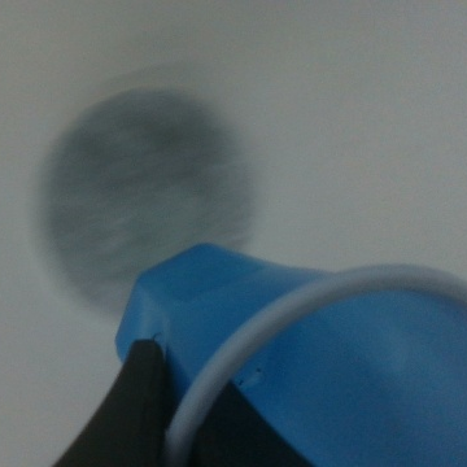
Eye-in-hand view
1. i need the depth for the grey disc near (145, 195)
The depth is 0.223 meters.
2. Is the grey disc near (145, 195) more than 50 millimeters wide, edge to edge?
yes
